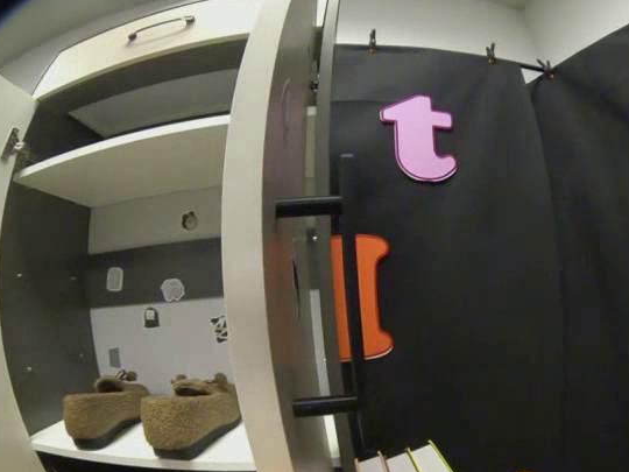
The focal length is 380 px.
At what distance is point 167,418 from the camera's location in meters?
0.366

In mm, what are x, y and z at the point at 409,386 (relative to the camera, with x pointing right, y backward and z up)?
(200, -739, -374)

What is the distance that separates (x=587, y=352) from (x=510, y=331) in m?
0.220

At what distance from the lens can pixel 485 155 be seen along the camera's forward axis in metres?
0.883

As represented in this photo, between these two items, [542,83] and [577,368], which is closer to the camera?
[577,368]

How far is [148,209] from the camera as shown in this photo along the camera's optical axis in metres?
0.698

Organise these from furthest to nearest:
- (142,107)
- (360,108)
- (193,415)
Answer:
(360,108) > (142,107) > (193,415)

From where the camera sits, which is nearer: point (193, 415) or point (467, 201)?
point (193, 415)

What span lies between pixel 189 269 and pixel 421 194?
53.4 centimetres

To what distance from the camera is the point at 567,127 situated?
2.855 ft

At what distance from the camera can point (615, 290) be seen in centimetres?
64.5

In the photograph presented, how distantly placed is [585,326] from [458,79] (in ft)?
2.855

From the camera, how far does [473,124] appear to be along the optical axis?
913 millimetres

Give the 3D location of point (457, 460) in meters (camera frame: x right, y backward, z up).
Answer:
(0.317, -0.692, -0.608)

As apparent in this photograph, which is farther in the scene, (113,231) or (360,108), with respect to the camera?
(360,108)

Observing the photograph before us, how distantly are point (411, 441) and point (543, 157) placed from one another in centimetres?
92.5

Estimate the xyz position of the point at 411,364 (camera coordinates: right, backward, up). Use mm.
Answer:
(207, -749, -317)

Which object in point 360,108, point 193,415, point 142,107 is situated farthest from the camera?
point 360,108

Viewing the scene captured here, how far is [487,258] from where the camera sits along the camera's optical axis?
806 millimetres

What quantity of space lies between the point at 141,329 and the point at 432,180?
2.381 feet

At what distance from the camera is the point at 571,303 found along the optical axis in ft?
2.565

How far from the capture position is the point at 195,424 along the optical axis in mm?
390

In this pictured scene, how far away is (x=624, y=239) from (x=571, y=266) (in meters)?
0.192
